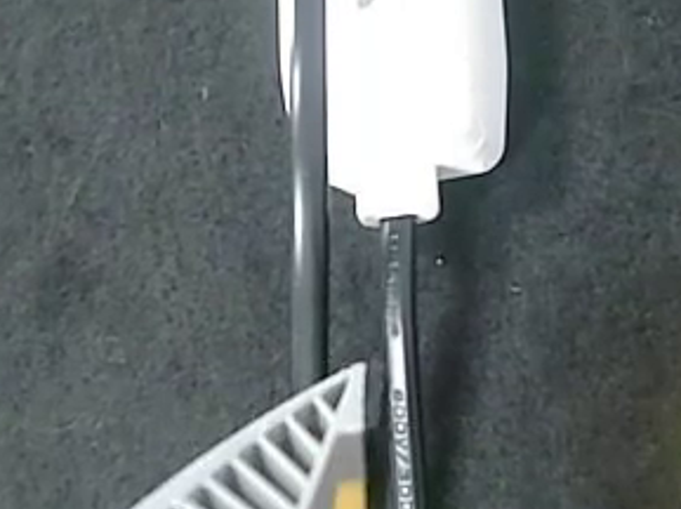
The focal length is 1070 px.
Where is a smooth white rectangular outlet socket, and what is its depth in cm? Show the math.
Location: (415, 29)
Endpoints: (325, 26), (501, 22)
Apparent span = sqrt((501 - 325)**2 + (26 - 22)**2) = 176 px
Actual span ~ 2.6 cm
Distance from the camera = focal length * actual span / apparent span = 1070 * 2.6 / 176 = 15.8 cm
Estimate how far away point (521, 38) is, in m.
0.164
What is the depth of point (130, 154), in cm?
18.8
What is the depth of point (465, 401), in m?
0.156
